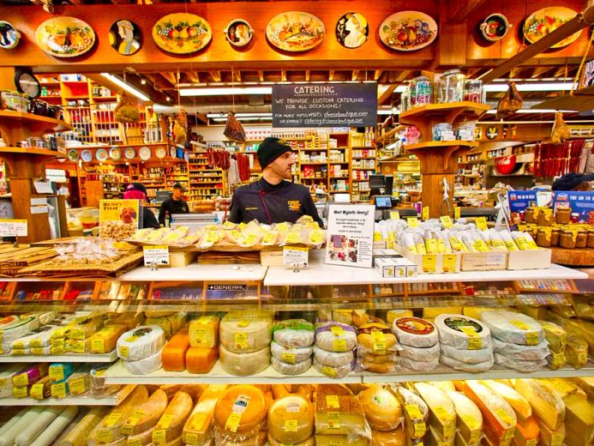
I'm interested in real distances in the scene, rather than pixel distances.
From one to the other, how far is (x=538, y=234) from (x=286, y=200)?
1.81 m

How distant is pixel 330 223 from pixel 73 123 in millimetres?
11302

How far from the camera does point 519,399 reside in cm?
147

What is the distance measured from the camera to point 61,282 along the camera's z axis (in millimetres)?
1498

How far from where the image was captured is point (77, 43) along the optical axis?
3.18 meters

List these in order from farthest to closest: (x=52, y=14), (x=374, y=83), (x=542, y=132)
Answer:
(x=542, y=132)
(x=374, y=83)
(x=52, y=14)

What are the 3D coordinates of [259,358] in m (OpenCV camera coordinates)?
(-0.18, 0.64, 1.39)

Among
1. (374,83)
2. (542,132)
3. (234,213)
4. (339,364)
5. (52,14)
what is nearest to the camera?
(339,364)

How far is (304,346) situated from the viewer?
1380 mm

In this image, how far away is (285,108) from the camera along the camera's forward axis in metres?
4.28

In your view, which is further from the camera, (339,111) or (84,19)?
(339,111)

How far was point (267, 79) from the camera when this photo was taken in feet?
17.3

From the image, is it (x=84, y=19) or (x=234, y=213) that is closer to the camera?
(x=234, y=213)

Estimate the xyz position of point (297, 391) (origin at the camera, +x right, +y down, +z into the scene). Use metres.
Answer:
(0.00, 0.91, 1.59)

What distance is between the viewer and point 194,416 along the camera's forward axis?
1.46 meters

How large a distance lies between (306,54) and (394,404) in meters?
3.34

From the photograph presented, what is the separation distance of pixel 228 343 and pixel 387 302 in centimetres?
79

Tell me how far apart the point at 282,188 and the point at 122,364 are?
1733 mm

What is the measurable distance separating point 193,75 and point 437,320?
4962mm

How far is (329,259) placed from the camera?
1.62 metres

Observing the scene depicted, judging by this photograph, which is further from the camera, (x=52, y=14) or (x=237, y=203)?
(x=52, y=14)

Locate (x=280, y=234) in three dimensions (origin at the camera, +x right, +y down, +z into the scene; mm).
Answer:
(-92, 65, 1656)

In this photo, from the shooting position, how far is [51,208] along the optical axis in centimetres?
318
